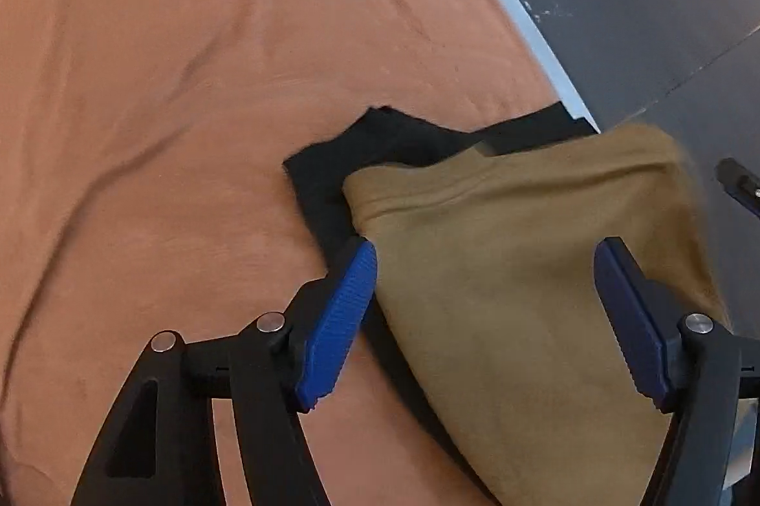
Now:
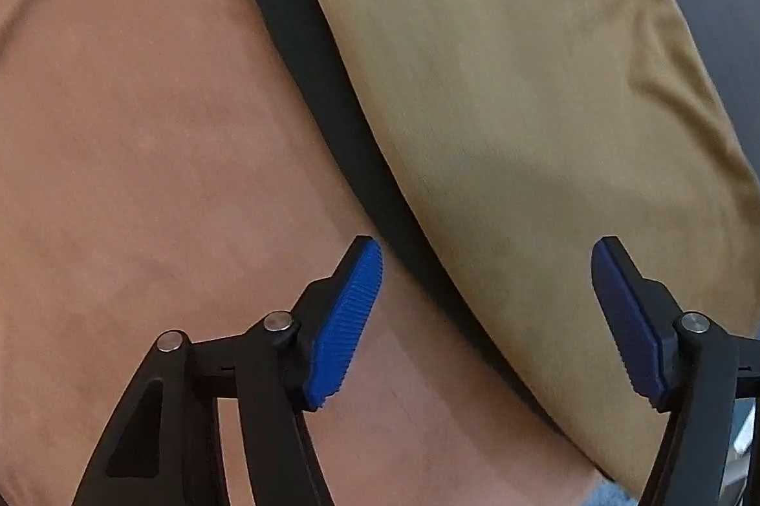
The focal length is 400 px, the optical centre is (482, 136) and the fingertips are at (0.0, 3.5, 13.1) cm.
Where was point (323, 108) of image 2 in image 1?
[373, 325]
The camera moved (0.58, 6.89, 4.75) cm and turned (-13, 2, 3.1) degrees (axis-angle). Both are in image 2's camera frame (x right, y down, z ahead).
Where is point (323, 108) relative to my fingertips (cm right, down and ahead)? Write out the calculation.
Same point in image 1: (373, 325)
Lens distortion: too large to triangulate
Depth by eye ≈ 15.7 cm
Right of the camera ≈ -6.6 cm
Down from the camera ≈ -1.2 cm
Offset = (right, down, depth) − fingertips = (-6.6, -1.2, 15.7) − (0.0, 3.5, 13.1) = (-6.6, -4.7, 2.6) cm
If I closed now, would that point be between the fingertips? no
